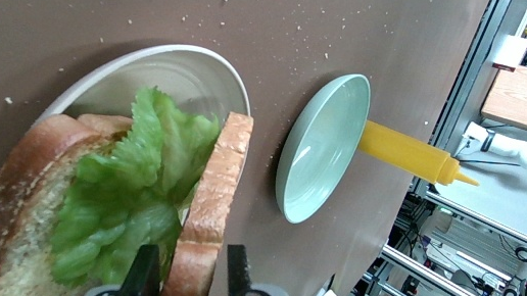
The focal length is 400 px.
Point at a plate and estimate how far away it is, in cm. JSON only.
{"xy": [324, 136], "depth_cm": 52.2}
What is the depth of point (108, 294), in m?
0.12
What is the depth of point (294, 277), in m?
0.70
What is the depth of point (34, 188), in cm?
16.2
